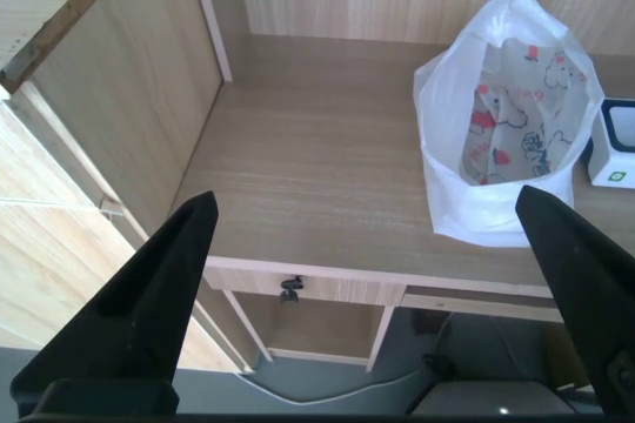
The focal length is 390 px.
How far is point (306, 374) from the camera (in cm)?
106.0
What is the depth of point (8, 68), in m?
0.264
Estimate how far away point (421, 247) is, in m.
0.478
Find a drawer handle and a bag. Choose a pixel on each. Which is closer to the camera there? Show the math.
Drawer handle: pixel (288, 295), depth ≈ 52.6 cm
Bag: pixel (508, 94), depth ≈ 60.7 cm
Depths: 52.6 < 60.7
Answer: drawer handle
